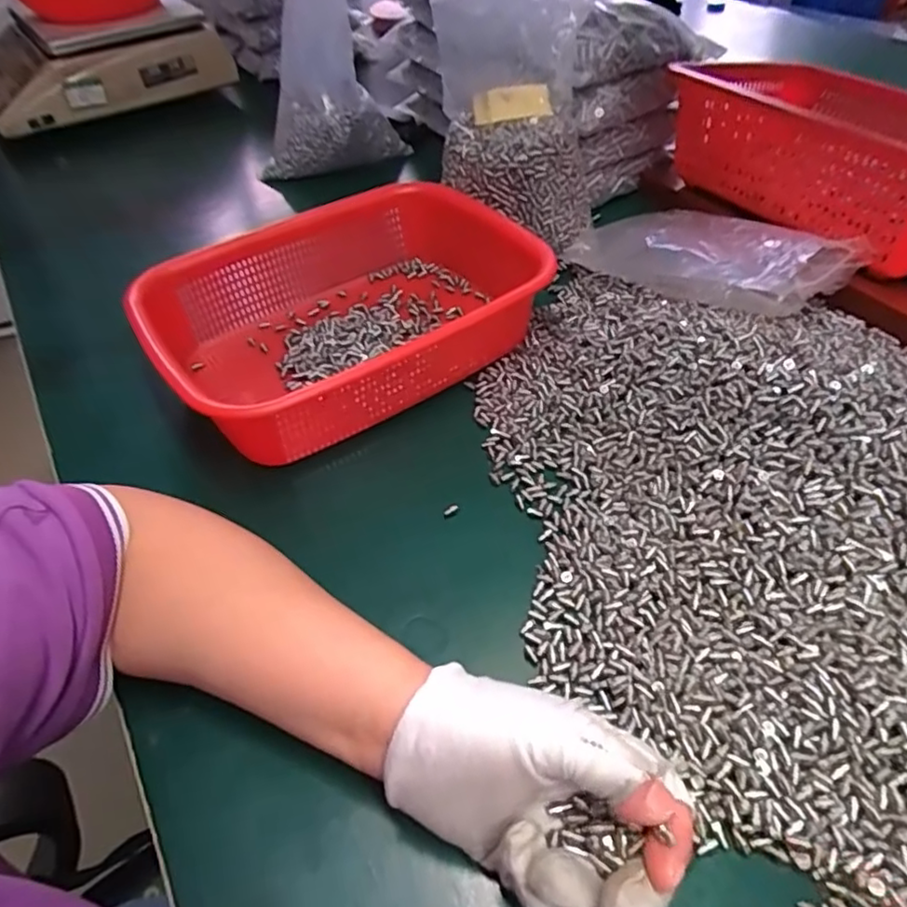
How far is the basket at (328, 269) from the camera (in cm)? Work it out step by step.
Edge pixels: (174, 393), (540, 237)
Physical size ≈ 30.6 cm
Size in pixels = √((540 − 174)² + (393 − 237)²) = 398 px
Focal length ≈ 630 px
Distance from the camera = focal length × physical size ÷ size in pixels = 630 × 30.6 ÷ 398 = 48.4 cm
